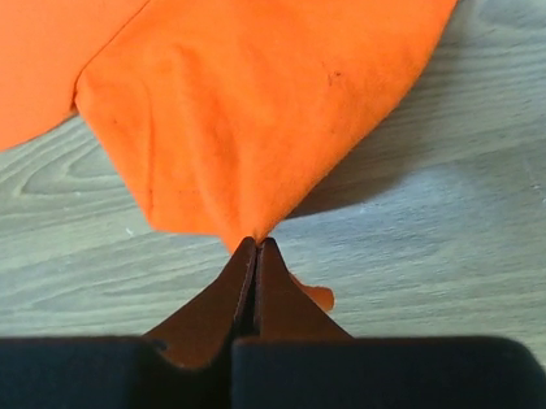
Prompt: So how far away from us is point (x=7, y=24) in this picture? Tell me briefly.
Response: Roughly 0.254 m.

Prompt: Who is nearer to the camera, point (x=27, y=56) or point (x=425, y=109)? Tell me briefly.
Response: Looks like point (x=425, y=109).

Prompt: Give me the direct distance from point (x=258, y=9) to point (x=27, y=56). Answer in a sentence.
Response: It comes to 0.138 m.

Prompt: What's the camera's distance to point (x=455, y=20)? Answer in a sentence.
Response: The depth is 0.166 m.

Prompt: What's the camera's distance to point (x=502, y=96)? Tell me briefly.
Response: About 0.169 m.

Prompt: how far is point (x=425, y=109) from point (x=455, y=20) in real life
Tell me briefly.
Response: Looks like 0.032 m.

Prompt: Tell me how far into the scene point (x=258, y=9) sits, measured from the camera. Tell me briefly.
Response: Somewhere near 0.187 m.

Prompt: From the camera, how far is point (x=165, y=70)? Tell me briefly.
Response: Roughly 0.212 m.

